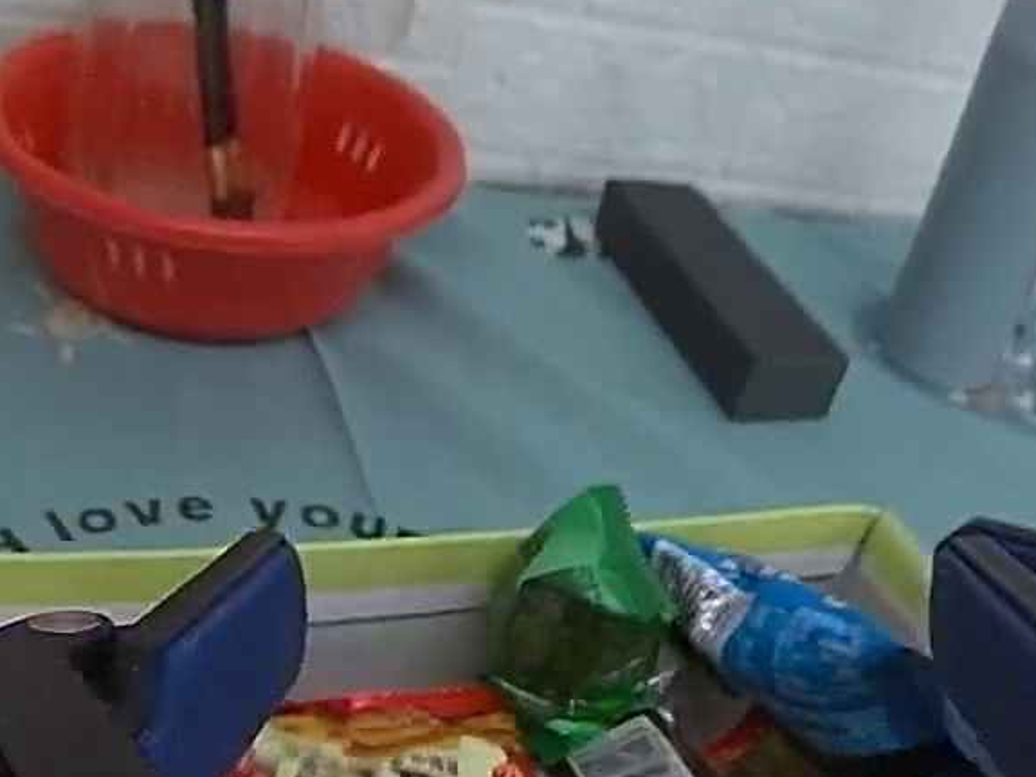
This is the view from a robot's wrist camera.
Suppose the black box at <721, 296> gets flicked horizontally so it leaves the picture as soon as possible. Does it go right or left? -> right
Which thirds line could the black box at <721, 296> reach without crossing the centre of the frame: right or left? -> right
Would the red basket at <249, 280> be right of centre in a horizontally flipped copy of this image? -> yes
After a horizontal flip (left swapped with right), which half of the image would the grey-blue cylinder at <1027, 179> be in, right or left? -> left
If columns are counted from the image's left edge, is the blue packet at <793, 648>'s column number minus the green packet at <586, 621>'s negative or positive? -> positive
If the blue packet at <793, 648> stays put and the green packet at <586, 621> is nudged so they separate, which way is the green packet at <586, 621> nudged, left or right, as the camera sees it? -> left
